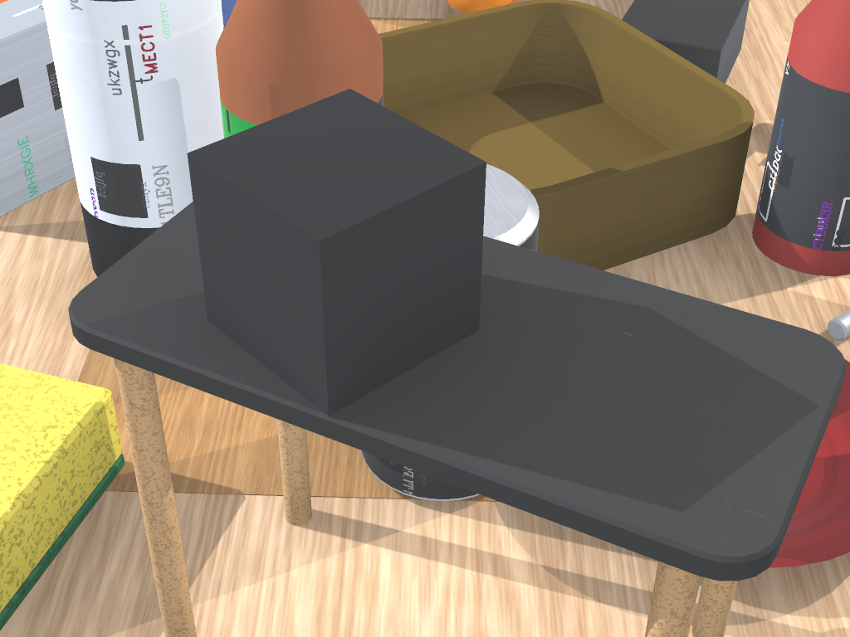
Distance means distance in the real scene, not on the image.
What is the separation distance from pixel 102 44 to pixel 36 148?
0.155 metres

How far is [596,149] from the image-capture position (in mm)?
709

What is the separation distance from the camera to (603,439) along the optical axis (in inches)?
12.07

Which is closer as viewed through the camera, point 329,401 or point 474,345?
point 329,401

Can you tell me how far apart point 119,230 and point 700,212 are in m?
0.287

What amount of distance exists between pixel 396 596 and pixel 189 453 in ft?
0.374

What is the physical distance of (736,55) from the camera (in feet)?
2.646

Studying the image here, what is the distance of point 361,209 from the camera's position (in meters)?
0.291

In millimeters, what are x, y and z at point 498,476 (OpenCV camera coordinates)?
(17, 38, 296)

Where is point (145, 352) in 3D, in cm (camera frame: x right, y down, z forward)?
(-7.5, 0.9, 33.3)

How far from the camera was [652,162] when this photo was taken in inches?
23.44

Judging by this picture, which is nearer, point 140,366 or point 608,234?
point 140,366

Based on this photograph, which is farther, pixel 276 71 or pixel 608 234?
pixel 608 234

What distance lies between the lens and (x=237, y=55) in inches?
19.05

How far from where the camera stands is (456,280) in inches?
12.71

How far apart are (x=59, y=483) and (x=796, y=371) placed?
10.65 inches

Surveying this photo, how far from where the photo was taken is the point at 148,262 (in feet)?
1.197
